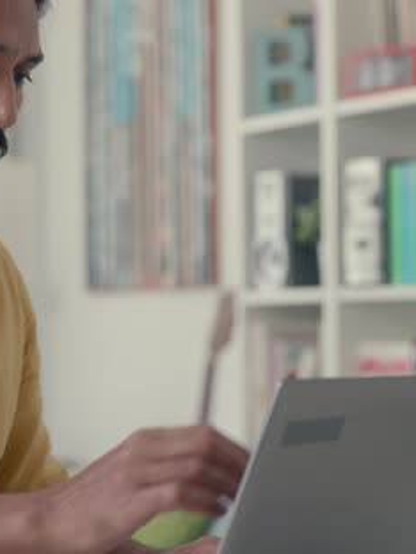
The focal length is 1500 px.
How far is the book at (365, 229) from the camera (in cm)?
276.0
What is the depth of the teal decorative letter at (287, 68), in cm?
304.9
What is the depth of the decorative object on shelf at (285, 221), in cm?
298.0
